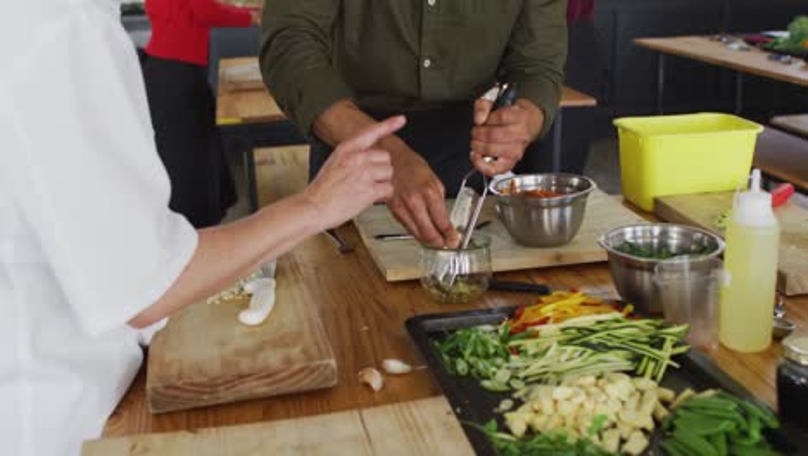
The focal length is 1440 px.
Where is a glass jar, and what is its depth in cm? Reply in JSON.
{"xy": [458, 266], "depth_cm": 205.1}
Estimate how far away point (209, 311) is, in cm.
197.2
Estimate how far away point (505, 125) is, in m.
2.256
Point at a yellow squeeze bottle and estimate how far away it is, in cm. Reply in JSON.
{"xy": [750, 272], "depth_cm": 185.8}
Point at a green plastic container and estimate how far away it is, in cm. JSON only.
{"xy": [684, 154], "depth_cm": 245.4}
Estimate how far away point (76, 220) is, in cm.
154.8
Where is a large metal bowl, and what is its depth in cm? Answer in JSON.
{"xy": [644, 266], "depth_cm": 192.0}
